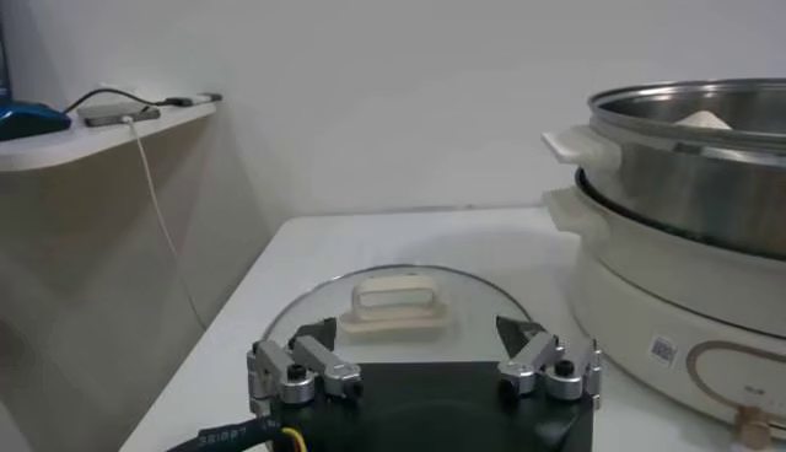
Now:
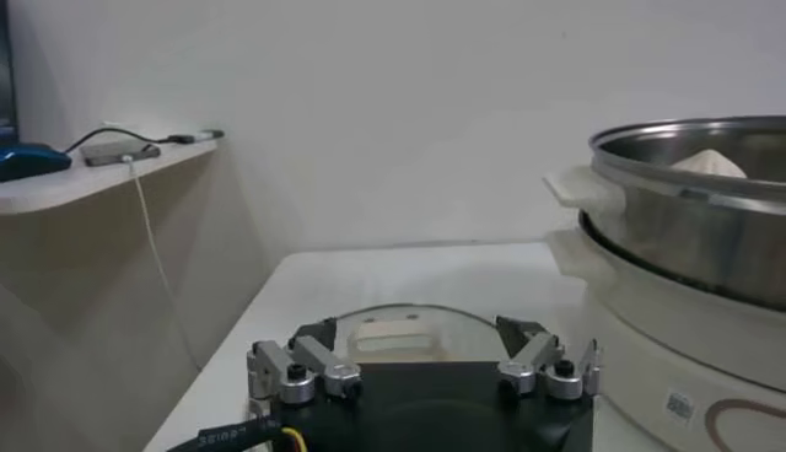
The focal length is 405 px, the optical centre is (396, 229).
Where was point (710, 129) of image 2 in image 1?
[705, 92]
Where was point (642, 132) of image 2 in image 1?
[640, 94]
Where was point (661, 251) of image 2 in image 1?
[654, 204]
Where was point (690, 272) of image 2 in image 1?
[680, 223]
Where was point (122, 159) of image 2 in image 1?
[122, 119]
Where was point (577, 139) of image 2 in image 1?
[576, 103]
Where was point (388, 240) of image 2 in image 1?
[387, 204]
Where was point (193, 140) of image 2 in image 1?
[191, 103]
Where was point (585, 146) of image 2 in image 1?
[583, 107]
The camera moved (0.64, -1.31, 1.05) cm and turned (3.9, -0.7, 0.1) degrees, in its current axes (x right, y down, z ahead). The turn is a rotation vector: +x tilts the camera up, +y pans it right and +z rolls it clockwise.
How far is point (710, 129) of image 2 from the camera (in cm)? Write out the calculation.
Same point in image 1: (705, 92)
Lens distortion: small
Without the rotation = (705, 92) rotated by (-3.9, 0.7, -0.1) degrees = (706, 120)
Parallax in y = 120 - 129 = -9 px, too small to triangulate
Depth: about 42.1 cm
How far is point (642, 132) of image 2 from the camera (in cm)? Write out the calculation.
Same point in image 1: (640, 94)
Lens distortion: small
Without the rotation = (640, 94) rotated by (-3.9, 0.7, -0.1) degrees = (642, 123)
Parallax in y = 123 - 132 = -9 px, too small to triangulate
Depth: about 41.4 cm
